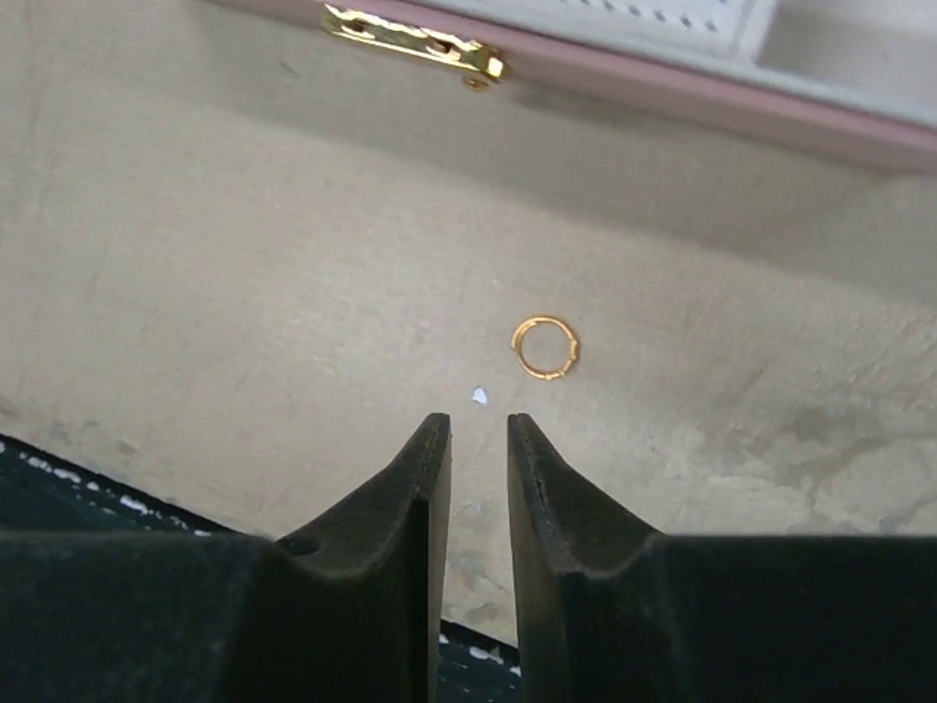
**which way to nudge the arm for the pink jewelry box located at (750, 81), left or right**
Right

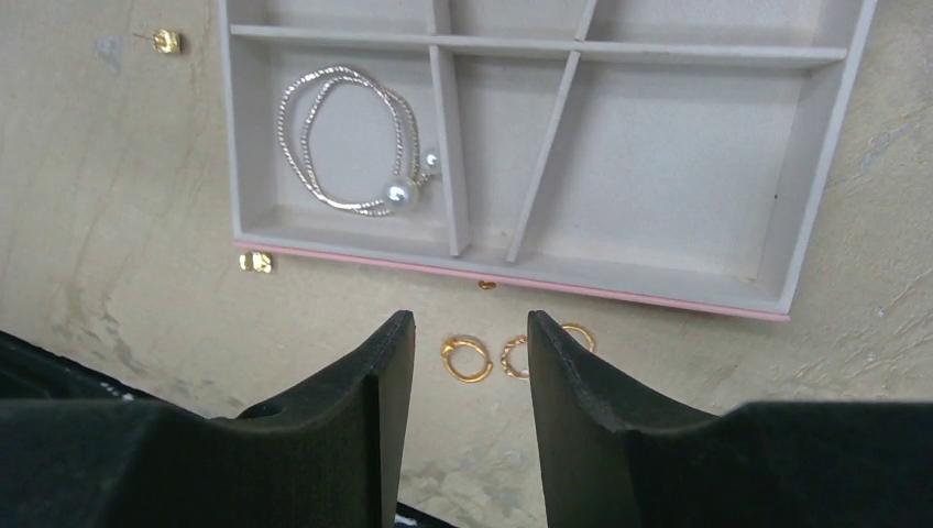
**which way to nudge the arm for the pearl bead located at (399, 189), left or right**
Left

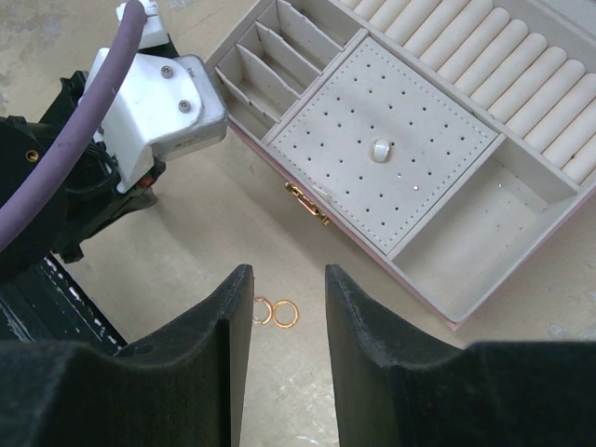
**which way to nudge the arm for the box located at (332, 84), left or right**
Right

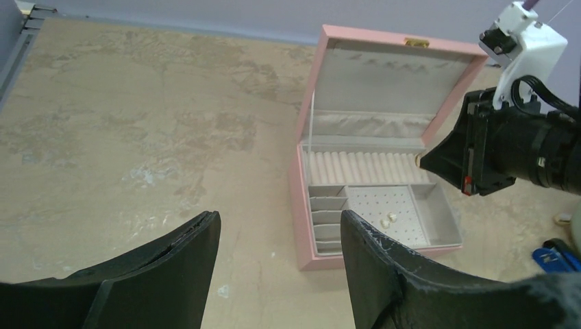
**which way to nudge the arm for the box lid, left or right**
Right

